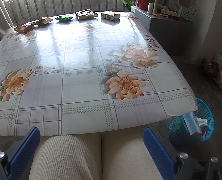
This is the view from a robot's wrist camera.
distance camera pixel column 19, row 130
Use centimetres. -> 18.5 cm from the camera.
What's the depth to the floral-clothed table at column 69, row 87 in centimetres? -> I'd say 26.1 cm.
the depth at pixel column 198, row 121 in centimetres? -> Close to 54.4 cm.
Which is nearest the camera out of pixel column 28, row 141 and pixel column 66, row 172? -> Pixel column 28, row 141 is nearer the lens.
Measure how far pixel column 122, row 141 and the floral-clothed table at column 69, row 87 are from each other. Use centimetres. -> Estimated: 15.4 cm.
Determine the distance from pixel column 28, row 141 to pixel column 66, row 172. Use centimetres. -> Just about 12.5 cm.
